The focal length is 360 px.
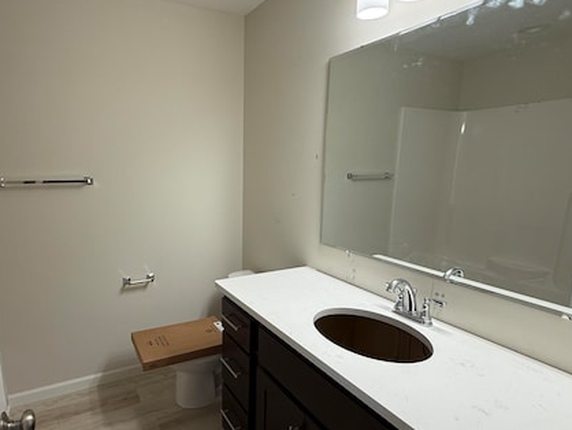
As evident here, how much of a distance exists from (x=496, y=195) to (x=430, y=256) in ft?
1.07

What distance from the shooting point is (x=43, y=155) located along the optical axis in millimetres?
1829

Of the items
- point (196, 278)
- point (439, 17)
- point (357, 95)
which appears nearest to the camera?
point (439, 17)

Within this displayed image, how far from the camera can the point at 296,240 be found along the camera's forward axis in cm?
213

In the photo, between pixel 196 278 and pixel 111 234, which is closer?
pixel 111 234

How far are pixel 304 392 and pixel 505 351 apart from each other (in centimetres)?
65

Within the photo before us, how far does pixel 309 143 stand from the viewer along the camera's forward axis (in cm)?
199

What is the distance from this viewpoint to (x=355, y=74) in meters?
1.74

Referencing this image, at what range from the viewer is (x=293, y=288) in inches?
65.8

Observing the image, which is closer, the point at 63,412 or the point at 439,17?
the point at 439,17

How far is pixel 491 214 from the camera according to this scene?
1283mm

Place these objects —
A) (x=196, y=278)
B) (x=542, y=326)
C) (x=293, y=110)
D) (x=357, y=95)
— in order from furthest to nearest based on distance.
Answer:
(x=196, y=278) → (x=293, y=110) → (x=357, y=95) → (x=542, y=326)

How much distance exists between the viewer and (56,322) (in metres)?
1.97

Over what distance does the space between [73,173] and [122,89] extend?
1.90 feet

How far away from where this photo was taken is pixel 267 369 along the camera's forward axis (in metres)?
1.37

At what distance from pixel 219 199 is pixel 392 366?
173 cm

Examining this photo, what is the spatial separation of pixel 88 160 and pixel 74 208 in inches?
11.7

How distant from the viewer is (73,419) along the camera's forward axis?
6.02 feet

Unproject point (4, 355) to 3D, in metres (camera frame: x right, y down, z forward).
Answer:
(-1.63, 0.81, 1.80)

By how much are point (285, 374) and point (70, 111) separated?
180 centimetres

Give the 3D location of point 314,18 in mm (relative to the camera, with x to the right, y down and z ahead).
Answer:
(120, -994, 1910)

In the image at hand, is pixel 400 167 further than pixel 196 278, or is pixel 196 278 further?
pixel 196 278

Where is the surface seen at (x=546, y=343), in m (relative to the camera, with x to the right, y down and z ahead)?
(0.75, 0.38, 1.15)
